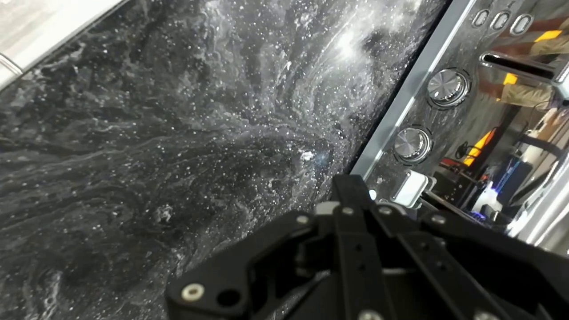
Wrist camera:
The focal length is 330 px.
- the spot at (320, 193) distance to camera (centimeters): 34.7
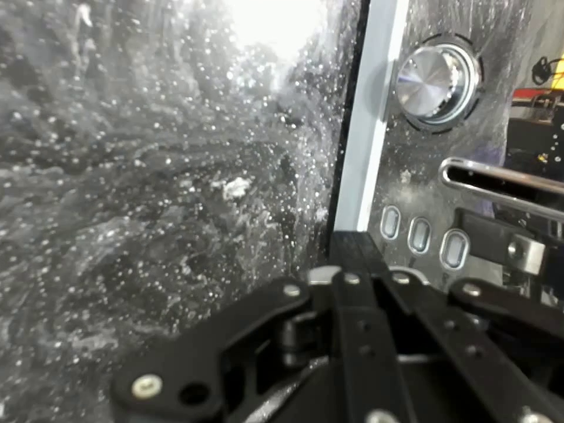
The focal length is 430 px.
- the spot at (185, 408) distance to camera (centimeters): 8.6
